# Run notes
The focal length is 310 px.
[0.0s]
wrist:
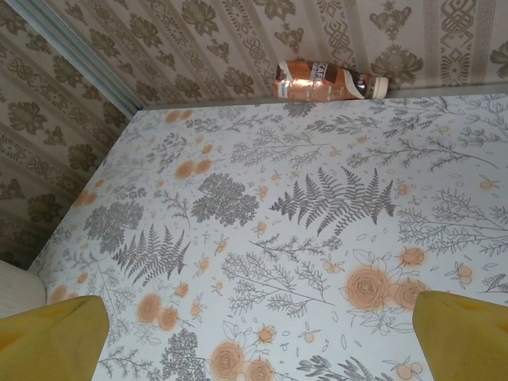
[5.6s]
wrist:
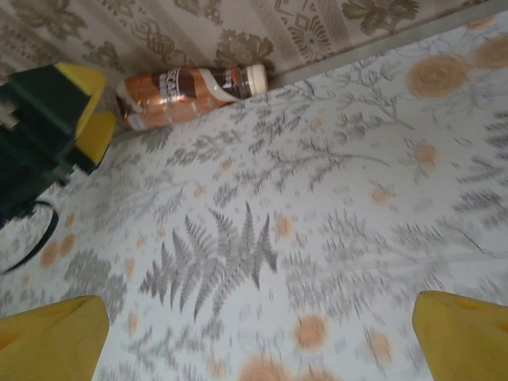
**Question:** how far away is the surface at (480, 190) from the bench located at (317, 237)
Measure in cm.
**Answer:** 10.9 centimeters

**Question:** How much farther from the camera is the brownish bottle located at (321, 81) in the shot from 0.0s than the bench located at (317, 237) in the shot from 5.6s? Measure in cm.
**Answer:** 21.3 centimeters

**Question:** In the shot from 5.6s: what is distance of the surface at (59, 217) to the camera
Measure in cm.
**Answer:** 44.9 centimeters

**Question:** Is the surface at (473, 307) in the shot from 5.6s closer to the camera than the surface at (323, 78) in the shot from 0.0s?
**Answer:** yes

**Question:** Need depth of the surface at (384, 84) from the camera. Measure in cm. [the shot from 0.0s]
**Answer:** 43.9 centimeters

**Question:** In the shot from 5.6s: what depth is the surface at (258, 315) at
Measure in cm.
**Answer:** 23.7 centimeters

